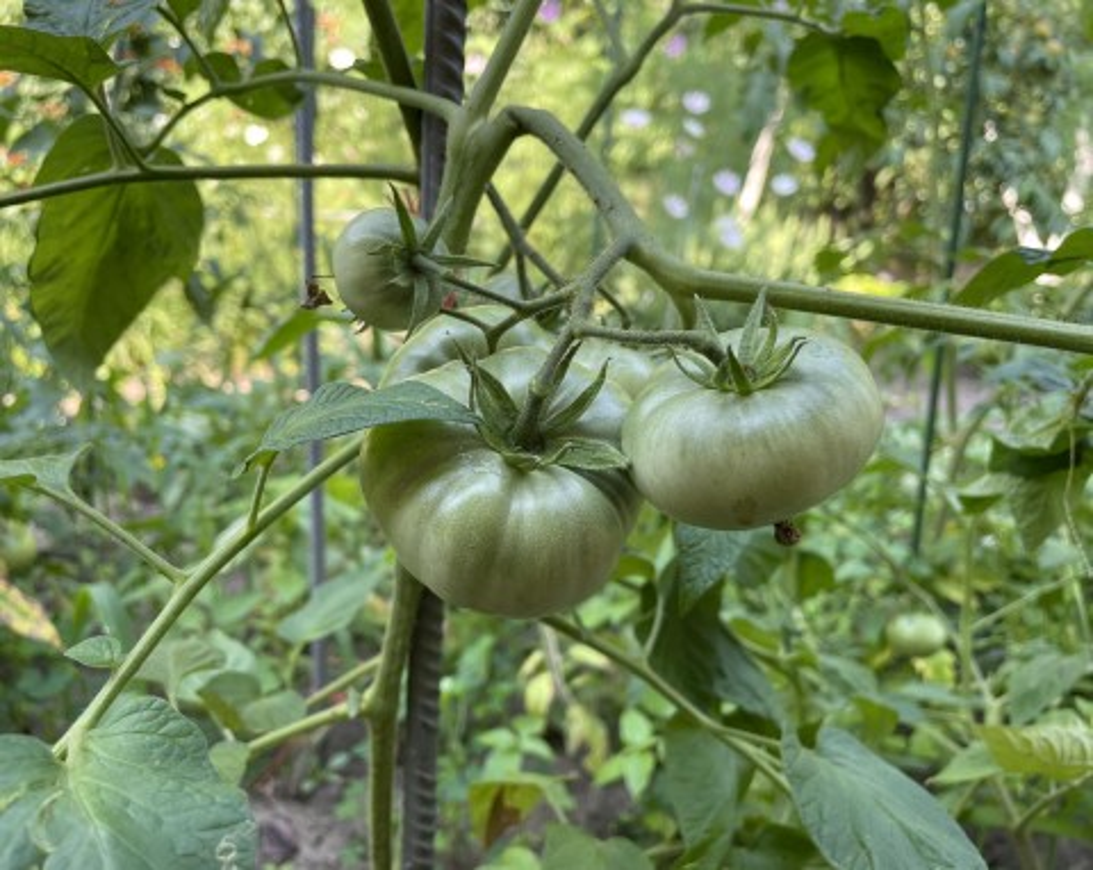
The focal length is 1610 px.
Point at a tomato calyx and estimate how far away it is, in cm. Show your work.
Position in the image: (543, 427)
Edges: (472, 395), (627, 461)
Size in the image = sqrt((627 - 472)^2 + (461 - 395)^2) = 168 px
Physical size: about 4.2 cm
Depth = focal length * physical size / size in the image = 1610 * 4.2 / 168 = 40.2 cm
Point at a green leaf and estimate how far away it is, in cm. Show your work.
Position in the image: (105, 249)
Edges: (74, 374), (101, 119)
Size in the image = sqrt((101 - 74)^2 + (374 - 119)^2) = 256 px
Physical size: about 9.5 cm
Depth = focal length * physical size / size in the image = 1610 * 9.5 / 256 = 59.7 cm
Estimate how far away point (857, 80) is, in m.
0.68
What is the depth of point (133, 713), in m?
0.38
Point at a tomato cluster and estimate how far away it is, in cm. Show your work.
Position in the image: (634, 411)
Edges: (365, 493), (880, 406)
Size in the image = sqrt((880 - 365)^2 + (493 - 406)^2) = 522 px
Physical size: about 12.5 cm
Depth = focal length * physical size / size in the image = 1610 * 12.5 / 522 = 38.6 cm
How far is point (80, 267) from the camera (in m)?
0.59
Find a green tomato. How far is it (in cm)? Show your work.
Position in the image: (499, 502)
Edges: (360, 458), (625, 538)
Size in the image = sqrt((625 - 360)^2 + (538 - 458)^2) = 277 px
Physical size: about 6.7 cm
Depth = focal length * physical size / size in the image = 1610 * 6.7 / 277 = 38.9 cm
